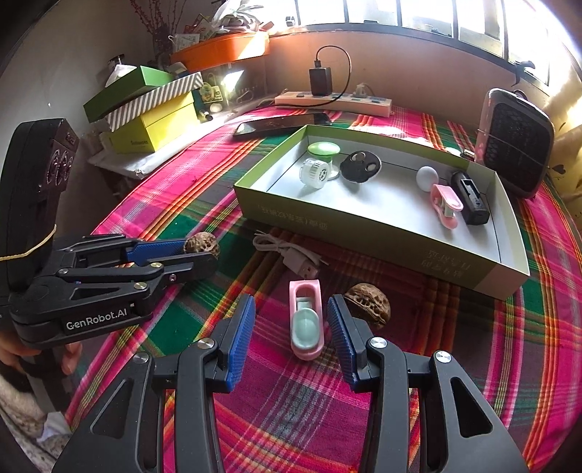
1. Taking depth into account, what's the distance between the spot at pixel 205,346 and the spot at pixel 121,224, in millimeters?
253 mm
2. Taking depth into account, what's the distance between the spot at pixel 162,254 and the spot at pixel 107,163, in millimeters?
579 mm
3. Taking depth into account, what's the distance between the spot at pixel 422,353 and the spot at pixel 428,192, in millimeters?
160 mm
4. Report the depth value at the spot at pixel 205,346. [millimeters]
74 mm
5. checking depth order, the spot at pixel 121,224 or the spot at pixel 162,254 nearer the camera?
the spot at pixel 162,254
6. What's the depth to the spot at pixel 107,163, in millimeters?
459 mm
